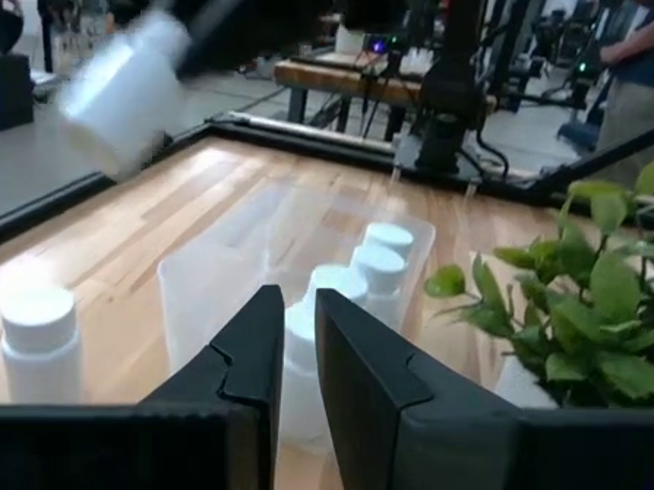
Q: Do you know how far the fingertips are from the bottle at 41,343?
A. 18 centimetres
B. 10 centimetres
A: A.
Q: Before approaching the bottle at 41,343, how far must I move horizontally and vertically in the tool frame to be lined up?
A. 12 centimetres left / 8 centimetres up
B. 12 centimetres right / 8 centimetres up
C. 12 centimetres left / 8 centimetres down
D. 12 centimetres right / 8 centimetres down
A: C.
